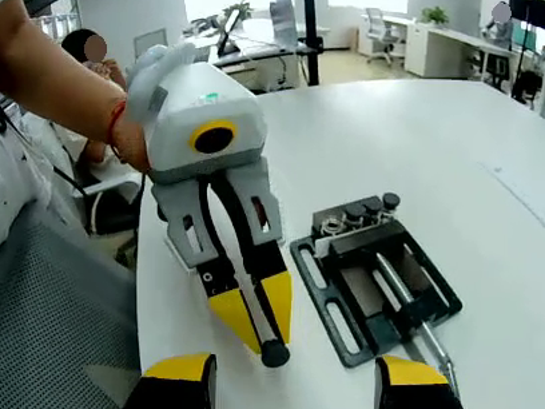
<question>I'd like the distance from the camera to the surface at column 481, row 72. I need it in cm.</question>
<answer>270.9 centimeters</answer>
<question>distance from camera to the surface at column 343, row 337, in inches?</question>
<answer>9.1 inches</answer>
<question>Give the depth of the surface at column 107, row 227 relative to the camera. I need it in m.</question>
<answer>0.990 meters</answer>
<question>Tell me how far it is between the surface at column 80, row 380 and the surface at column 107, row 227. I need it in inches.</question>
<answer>37.4 inches</answer>
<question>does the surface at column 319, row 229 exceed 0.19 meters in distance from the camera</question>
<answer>yes</answer>
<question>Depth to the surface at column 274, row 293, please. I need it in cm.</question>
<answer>17.8 centimeters</answer>
